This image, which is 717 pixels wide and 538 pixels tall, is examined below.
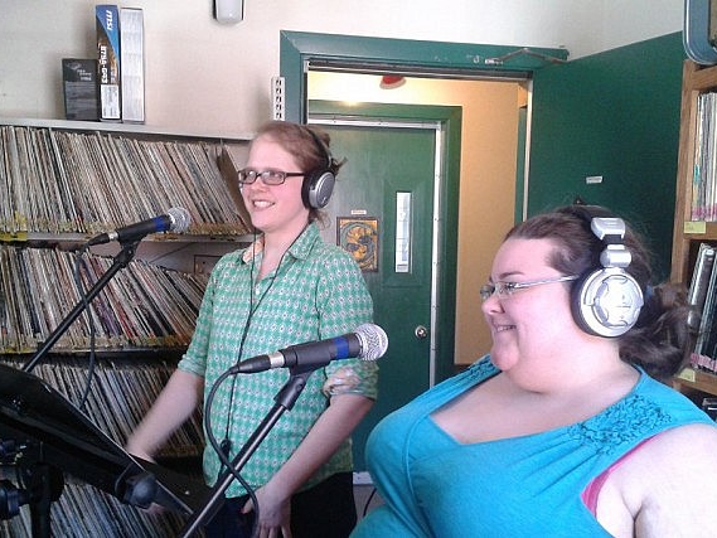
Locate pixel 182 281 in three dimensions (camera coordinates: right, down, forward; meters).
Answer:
(-0.58, 0.04, 2.22)

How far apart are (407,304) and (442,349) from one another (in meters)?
0.32

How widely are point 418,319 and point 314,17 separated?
1745 millimetres

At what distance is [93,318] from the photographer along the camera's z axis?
2.10 metres

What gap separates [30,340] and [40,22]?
108 centimetres

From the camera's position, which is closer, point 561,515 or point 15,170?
point 561,515

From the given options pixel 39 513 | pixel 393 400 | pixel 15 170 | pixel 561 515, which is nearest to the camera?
pixel 561 515

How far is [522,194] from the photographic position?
292 centimetres

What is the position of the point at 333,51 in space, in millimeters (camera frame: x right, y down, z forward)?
(-94, -814, 2524)

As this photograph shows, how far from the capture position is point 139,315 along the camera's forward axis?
7.07ft

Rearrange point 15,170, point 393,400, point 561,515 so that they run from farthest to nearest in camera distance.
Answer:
point 393,400
point 15,170
point 561,515

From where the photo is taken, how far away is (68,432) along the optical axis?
41.7 inches

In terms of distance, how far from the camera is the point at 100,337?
2.10 m

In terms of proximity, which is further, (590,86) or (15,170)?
(590,86)

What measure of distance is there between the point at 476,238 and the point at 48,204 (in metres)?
2.34

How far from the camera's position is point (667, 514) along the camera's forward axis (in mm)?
845

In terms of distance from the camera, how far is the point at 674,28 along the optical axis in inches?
92.2

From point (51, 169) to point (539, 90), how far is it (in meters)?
1.85

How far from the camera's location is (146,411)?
2.19 m

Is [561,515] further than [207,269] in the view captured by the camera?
No

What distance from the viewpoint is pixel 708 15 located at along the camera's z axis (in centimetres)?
154

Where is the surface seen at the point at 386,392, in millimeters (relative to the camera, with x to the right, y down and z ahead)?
(149, 664, 3643)

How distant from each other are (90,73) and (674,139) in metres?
1.84
